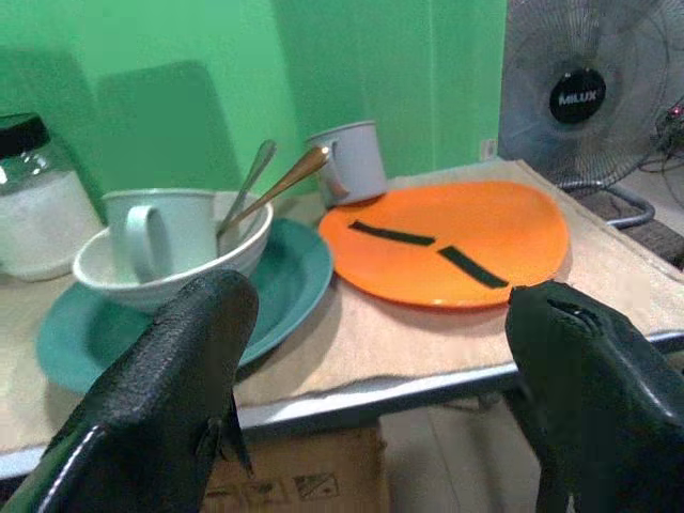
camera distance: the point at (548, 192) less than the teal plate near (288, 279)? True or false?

false

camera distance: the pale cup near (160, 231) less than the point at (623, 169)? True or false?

true

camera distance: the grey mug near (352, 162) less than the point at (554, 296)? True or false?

false

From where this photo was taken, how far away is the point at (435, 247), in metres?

0.400 metres.

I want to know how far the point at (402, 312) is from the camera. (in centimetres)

33.4 centimetres, roughly.

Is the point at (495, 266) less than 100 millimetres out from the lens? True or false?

false

